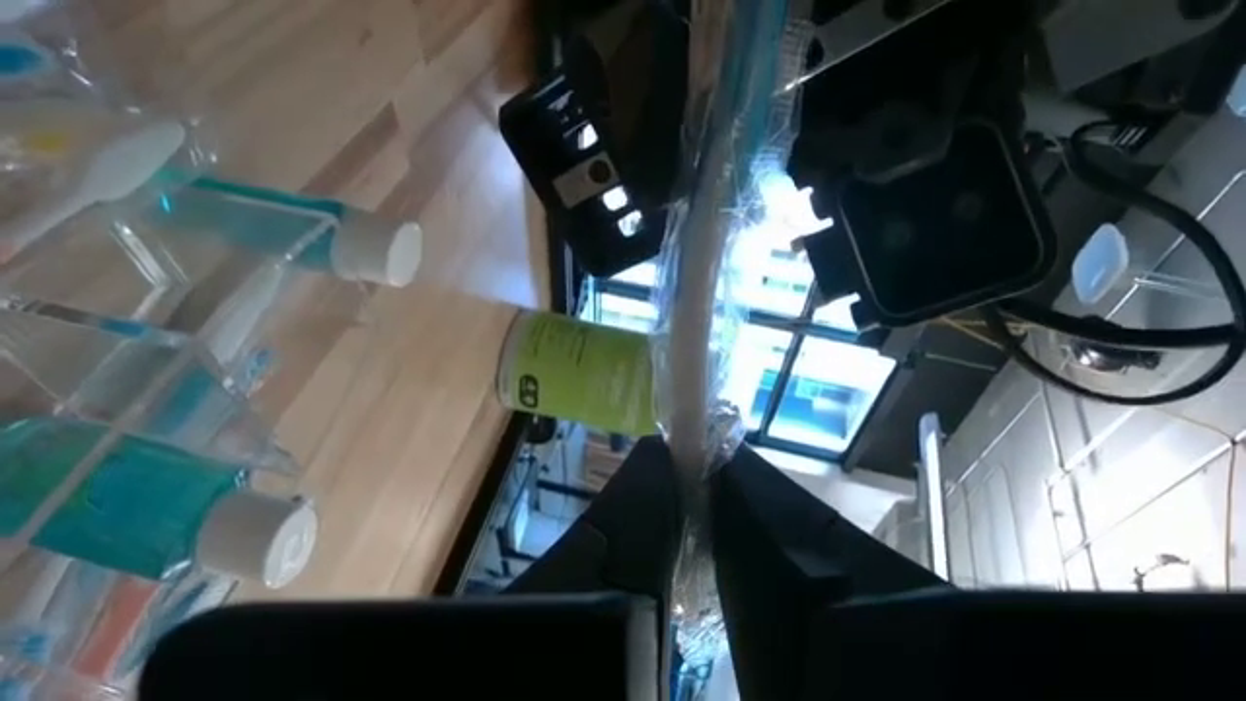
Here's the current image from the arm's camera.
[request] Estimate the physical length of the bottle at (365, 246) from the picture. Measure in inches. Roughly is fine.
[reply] Somewhere around 3 in.
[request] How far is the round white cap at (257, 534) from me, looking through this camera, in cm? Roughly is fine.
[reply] Approximately 16 cm.
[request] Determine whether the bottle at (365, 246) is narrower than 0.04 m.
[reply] Yes
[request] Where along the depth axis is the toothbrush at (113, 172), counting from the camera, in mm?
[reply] Maybe 162 mm.
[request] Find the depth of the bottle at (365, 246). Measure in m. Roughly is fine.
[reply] About 0.20 m.
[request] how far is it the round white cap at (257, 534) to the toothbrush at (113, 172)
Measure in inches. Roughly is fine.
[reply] Around 4 in.
